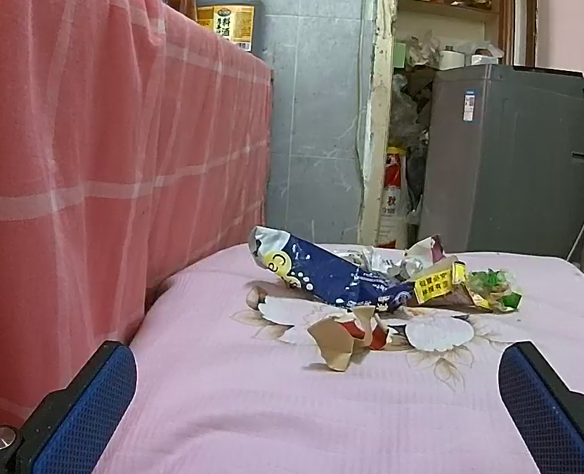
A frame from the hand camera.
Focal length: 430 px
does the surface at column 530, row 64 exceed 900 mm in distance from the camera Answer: yes
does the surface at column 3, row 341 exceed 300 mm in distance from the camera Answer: no
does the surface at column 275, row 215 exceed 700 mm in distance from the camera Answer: yes
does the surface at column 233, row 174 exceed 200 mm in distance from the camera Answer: yes
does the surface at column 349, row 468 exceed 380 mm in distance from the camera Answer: no
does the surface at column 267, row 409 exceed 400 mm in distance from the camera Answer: no
